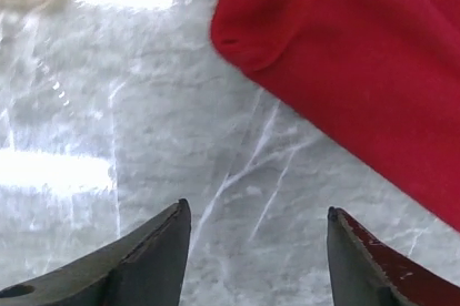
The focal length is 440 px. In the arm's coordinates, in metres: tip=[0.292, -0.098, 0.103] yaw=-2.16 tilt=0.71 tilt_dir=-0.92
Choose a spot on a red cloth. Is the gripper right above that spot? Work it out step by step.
Red cloth: pixel (448, 32)
Spot straight below the gripper: (219, 160)
Offset right in the picture ≈ 0.127 m
Offset up in the picture ≈ 0.071 m
Picture right, in the arm's axes = (cos(yaw), sin(yaw)) = (cos(-2.16), sin(-2.16)) = (-0.556, -0.831)
Picture up, in the arm's axes = (-sin(yaw), cos(yaw)) = (0.831, -0.556)
Move = offset right × picture right + offset up × picture up = 0.127 × (-0.556, -0.831) + 0.071 × (0.831, -0.556) = (-0.012, -0.145) m
Goal = tip + move = (0.292, -0.098) + (-0.012, -0.145) = (0.280, -0.243) m
Distance to move = √((-0.012)² + (-0.145)²) = 0.145 m
Lined up (within 0.02 m)? 0.145 ≥ 0.02, so no
